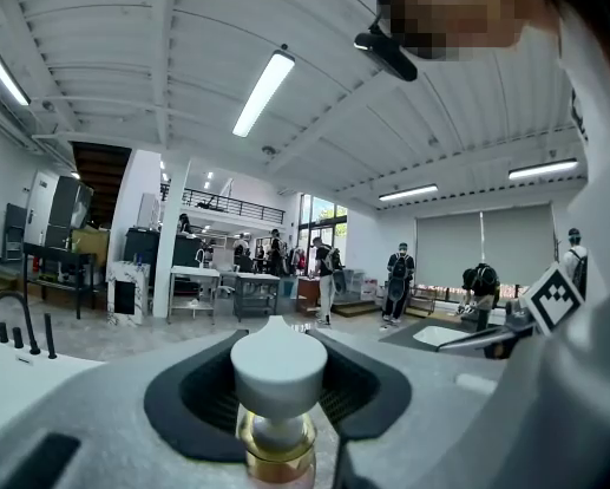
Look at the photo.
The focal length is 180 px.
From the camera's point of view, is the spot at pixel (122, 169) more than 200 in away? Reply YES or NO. NO
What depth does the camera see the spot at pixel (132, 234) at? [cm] Close to 201.1 cm.
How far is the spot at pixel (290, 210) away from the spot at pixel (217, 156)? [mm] Approximately 3400 mm.
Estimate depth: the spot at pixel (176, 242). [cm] I'd estimate 243.3 cm.
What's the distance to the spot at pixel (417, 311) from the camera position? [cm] 401.9 cm or so.
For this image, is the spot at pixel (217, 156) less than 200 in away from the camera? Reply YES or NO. YES
